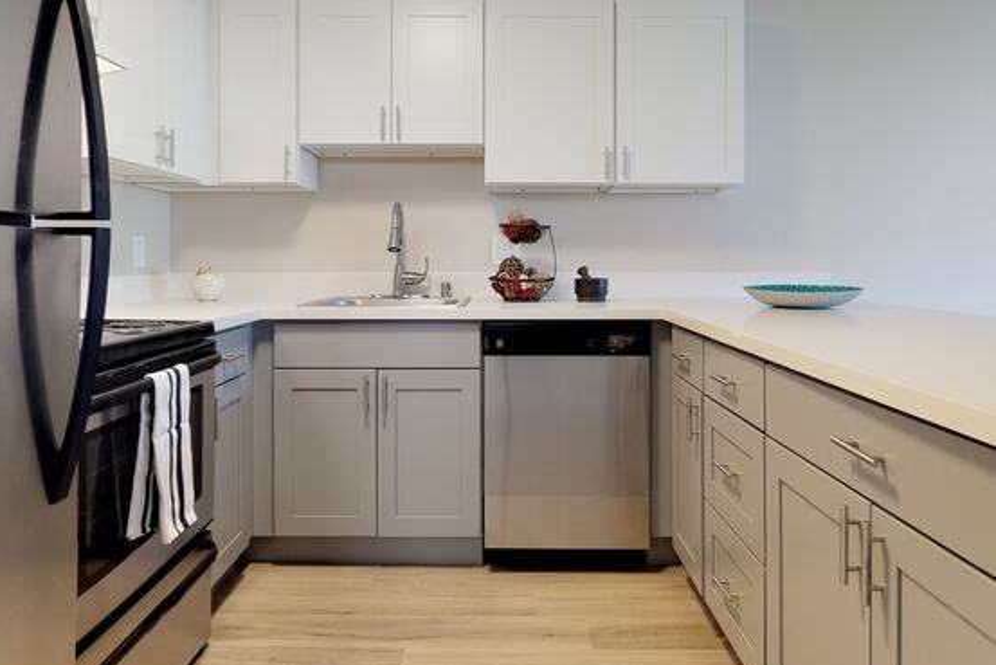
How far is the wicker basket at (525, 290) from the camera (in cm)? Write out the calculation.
Opposite edges: (490, 284), (553, 285)
Real span ~ 23.1 cm
Span in pixels = sqrt((553 - 490)**2 + (285 - 284)**2) = 63 px
Focal length ~ 920 px
Depth = focal length * real span / span in pixels = 920 * 23.1 / 63 = 337.3 cm
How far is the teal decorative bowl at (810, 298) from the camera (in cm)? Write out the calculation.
Opposite edges: (745, 291), (862, 291)
Real span ~ 32.0 cm
Span in pixels = 862 - 745 = 117 px
Depth = focal length * real span / span in pixels = 920 * 32.0 / 117 = 251.6 cm
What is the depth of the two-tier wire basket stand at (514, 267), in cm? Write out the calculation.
Opposite edges: (523, 214), (523, 302)
Real span ~ 32.9 cm
Span in pixels = 302 - 214 = 88 px
Depth = focal length * real span / span in pixels = 920 * 32.9 / 88 = 344.0 cm
